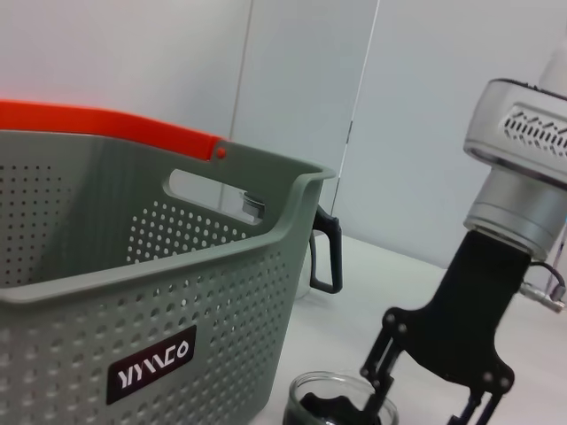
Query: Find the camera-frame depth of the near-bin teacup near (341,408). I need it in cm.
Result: 38.9
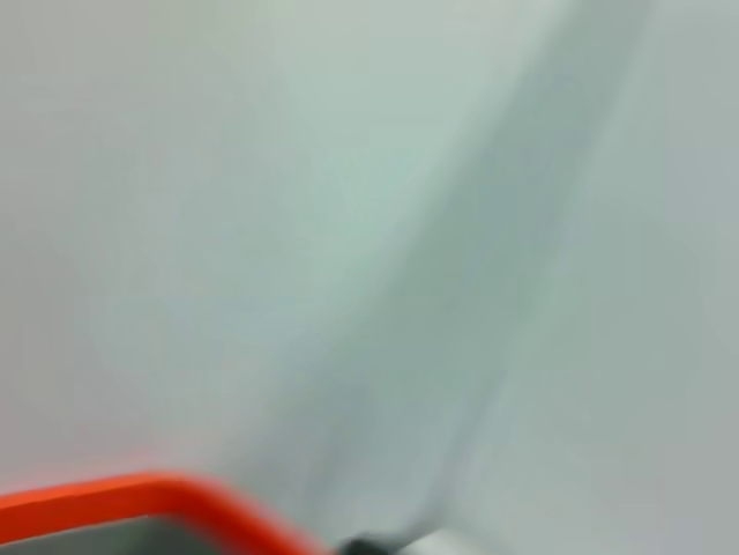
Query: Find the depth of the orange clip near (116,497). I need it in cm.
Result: 39.0
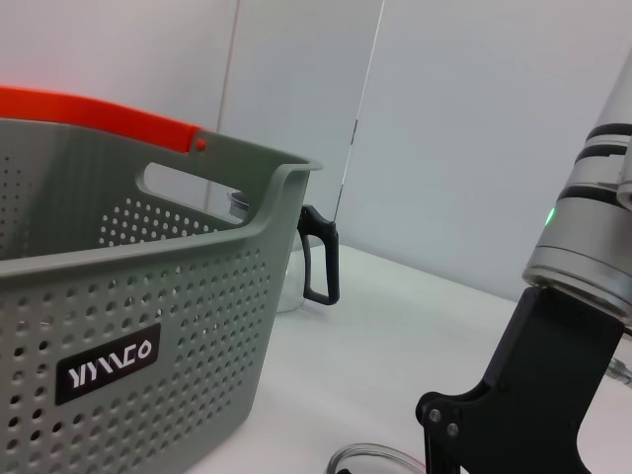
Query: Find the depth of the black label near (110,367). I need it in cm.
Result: 27.3
